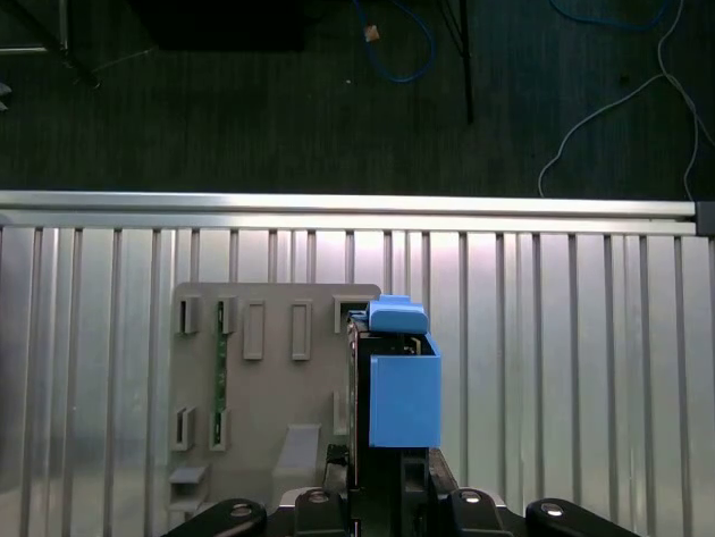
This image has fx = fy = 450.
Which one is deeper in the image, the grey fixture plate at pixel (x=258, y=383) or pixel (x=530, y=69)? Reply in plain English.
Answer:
In this photo, of pixel (x=530, y=69) and the grey fixture plate at pixel (x=258, y=383), the more distant one is pixel (x=530, y=69).
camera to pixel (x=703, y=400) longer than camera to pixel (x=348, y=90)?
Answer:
no
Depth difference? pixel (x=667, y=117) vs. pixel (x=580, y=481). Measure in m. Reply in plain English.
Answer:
Along the optical axis, pixel (x=667, y=117) is offset behind pixel (x=580, y=481) by 0.90 m.
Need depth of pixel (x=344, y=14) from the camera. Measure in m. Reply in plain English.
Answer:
The z-distance from the camera to pixel (x=344, y=14) is 1.33 m.
